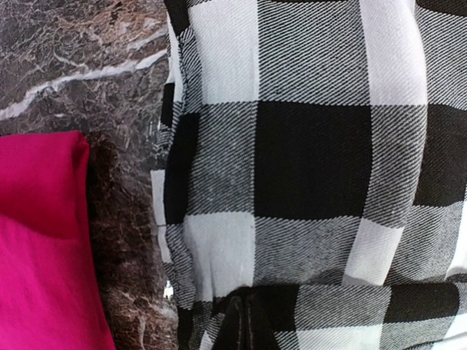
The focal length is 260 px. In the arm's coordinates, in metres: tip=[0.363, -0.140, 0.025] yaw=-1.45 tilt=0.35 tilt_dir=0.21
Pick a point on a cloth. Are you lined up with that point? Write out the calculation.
Cloth: pixel (50, 302)
Where the gripper would land: (245, 303)
Gap right in the image ≈ -0.066 m
Gap up in the image ≈ 0.010 m
Image right, in the arm's axes = (cos(yaw), sin(yaw)) = (cos(-1.45), sin(-1.45)) = (0.121, -0.993)
Image up, in the arm's axes = (-sin(yaw), cos(yaw)) = (0.993, 0.121)
Move = gap right * image right + gap up * image up = -0.066 * (0.121, -0.993) + 0.010 * (0.993, 0.121) = (0.002, 0.067) m
New position = tip + move = (0.363, -0.140) + (0.002, 0.067) = (0.365, -0.073) m
Length of the move = sqrt(0.002^2 + 0.067^2) = 0.067 m
Lined up (within 0.02 m)? 0.067 >= 0.02, so no
